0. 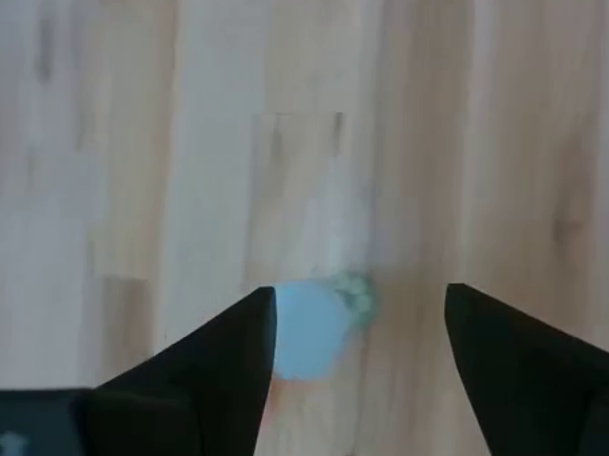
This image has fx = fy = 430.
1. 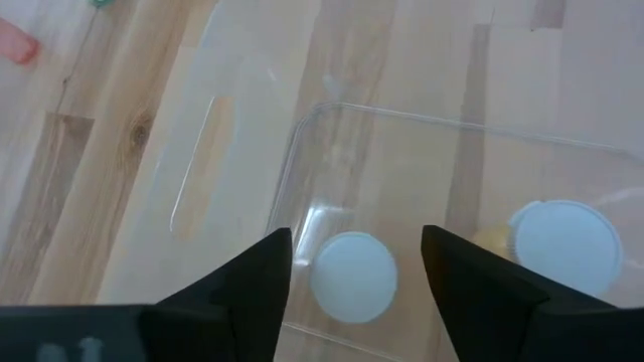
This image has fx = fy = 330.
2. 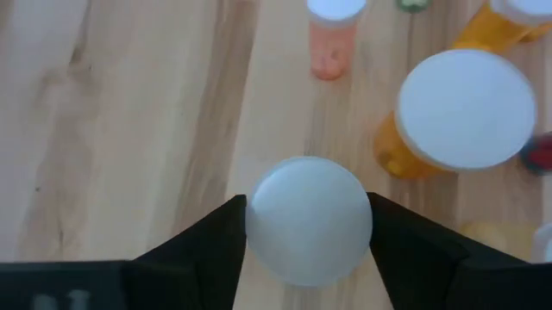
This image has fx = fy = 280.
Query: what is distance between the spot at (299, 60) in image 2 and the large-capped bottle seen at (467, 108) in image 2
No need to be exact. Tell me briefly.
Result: Straight line: 11 cm.
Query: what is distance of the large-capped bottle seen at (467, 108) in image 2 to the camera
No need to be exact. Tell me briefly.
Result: Depth: 10 cm.
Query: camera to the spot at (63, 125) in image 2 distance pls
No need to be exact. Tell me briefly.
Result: Maybe 19 cm.
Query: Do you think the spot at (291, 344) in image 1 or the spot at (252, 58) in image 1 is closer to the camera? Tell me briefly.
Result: The spot at (291, 344) in image 1.
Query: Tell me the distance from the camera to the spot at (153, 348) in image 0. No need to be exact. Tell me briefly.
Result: Around 20 cm.
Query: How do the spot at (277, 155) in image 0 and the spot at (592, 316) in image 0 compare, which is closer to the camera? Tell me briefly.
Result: That would be the spot at (592, 316) in image 0.
